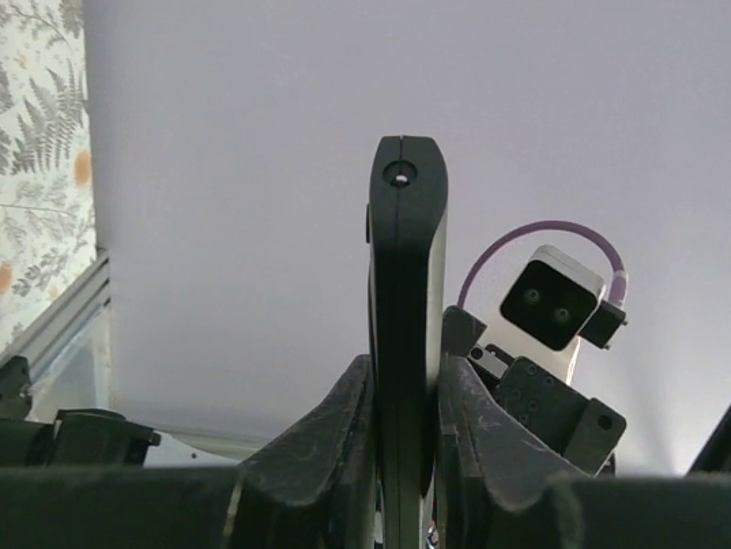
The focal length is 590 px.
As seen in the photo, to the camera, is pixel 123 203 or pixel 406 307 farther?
pixel 123 203

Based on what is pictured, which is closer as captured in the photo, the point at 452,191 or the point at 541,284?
the point at 541,284

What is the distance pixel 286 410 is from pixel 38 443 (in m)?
0.43

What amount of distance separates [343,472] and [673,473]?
1052 mm

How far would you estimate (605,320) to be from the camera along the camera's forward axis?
29.3cm

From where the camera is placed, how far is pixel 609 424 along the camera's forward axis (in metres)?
0.27

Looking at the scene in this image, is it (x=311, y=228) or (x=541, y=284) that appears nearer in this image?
(x=541, y=284)

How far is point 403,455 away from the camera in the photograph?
113 millimetres

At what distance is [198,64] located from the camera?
0.68 m

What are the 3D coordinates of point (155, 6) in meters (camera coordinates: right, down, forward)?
(-0.222, -0.287, 0.655)

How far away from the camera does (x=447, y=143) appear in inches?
27.77

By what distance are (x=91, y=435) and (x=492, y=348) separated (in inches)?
14.25

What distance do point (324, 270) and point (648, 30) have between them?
484 millimetres

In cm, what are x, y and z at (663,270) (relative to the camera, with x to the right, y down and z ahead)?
(40.7, -0.6, 76.1)

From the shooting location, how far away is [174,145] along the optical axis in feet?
2.37

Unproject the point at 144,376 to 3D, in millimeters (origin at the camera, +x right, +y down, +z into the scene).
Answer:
(-320, 150, 885)

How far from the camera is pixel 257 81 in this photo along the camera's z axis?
0.69 meters

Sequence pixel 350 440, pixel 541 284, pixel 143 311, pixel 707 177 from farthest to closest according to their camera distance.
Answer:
pixel 143 311 → pixel 707 177 → pixel 541 284 → pixel 350 440

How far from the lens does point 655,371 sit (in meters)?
0.84

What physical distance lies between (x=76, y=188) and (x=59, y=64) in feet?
0.45

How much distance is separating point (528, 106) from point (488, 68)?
0.07 meters

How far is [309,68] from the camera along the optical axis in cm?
67.7

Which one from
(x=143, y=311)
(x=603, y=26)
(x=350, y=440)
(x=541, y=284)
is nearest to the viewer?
(x=350, y=440)
